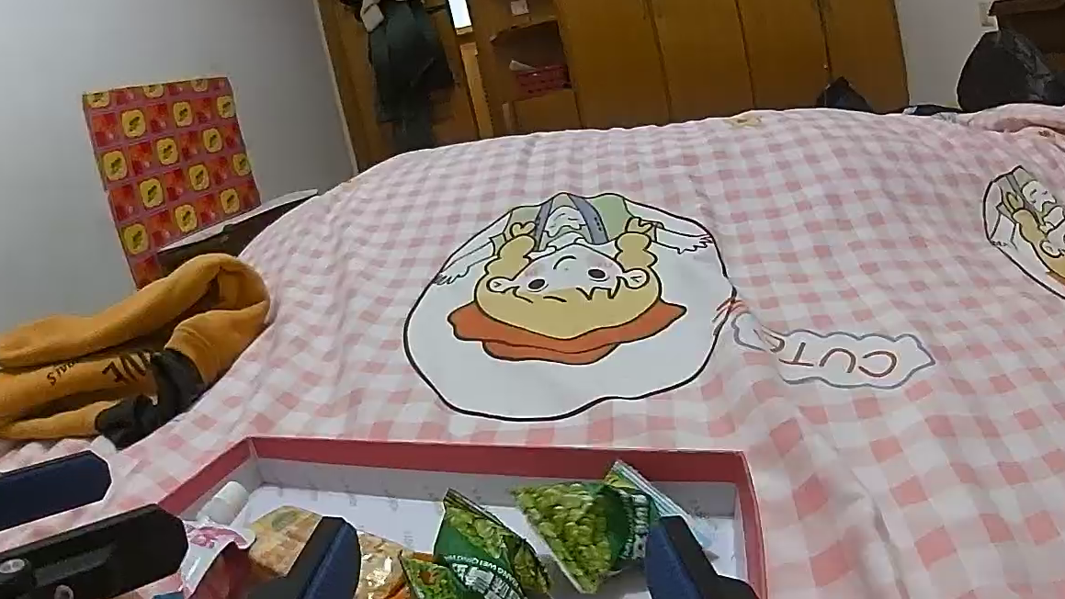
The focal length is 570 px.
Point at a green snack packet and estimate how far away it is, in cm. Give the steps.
Pixel: (594, 524)
Opposite edges: (549, 545), (634, 488)
Apparent size = √((634 - 549)² + (545 - 488)²) = 102 px
Actual size ≈ 4.0 cm
Distance from the camera = focal length · actual size / apparent size = 570 · 4.0 / 102 = 22.4 cm
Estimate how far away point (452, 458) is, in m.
0.28
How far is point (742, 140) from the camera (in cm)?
58.8
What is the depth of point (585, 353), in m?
0.40
